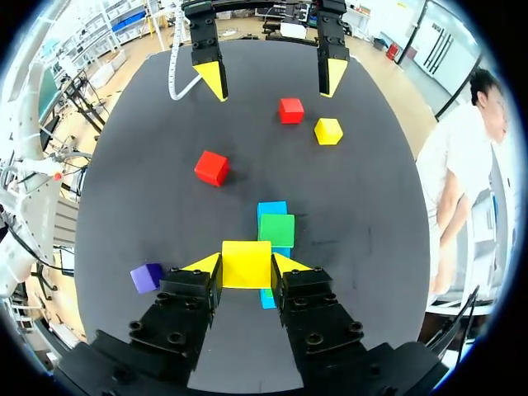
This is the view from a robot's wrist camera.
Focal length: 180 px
Question: With the least rotation, the arm should get the purple cube at (147, 275) off the edge of the image. Should the camera yaw left or right?
A. right
B. left
Answer: A. right

Question: If you number the objects in this photo along a horizontal line so that the purple cube at (147, 275) gets a smaller number than the yellow cube at (328, 132), do you start counting from the left or right?
A. right
B. left
Answer: B. left

Question: Cutting a taut straight cable from the camera to each object, which object, the yellow cube at (328, 132) or the green cube at (275, 227), gets the longer cable?
A. the yellow cube
B. the green cube
Answer: A. the yellow cube

